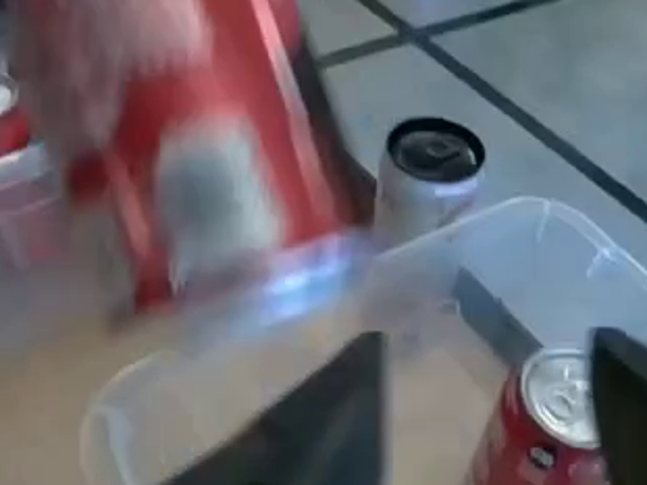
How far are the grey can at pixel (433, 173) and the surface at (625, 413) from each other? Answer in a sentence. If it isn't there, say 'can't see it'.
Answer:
The distance of the grey can at pixel (433, 173) from the surface at (625, 413) is about 27 centimetres.
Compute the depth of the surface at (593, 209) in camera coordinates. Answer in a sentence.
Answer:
From where the picture was taken, the surface at (593, 209) is about 187 centimetres away.
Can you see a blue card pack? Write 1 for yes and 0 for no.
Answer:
0
